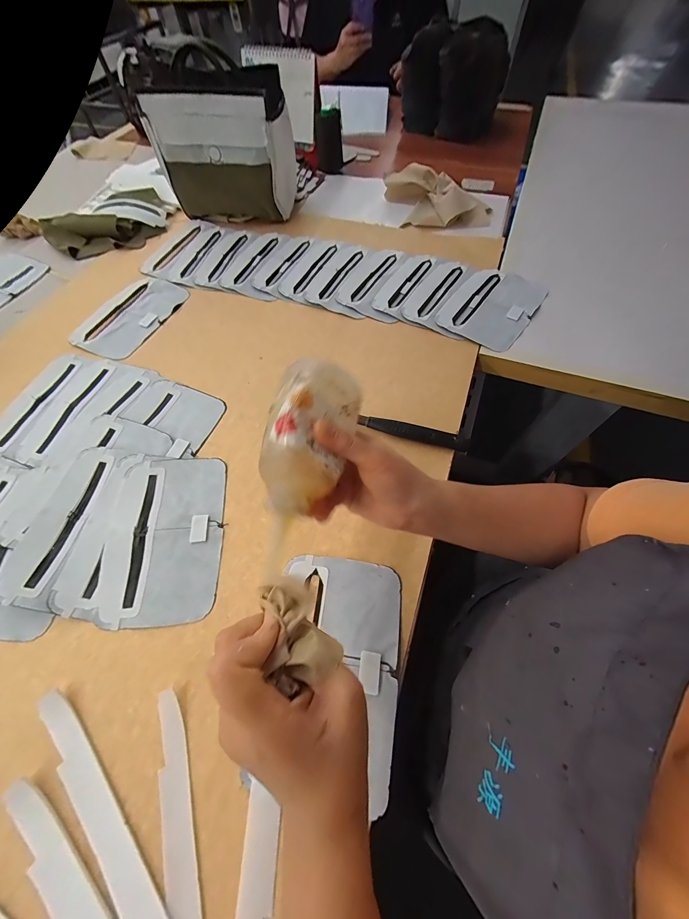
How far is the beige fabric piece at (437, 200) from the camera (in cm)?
69.0
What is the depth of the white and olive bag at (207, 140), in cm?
61.8
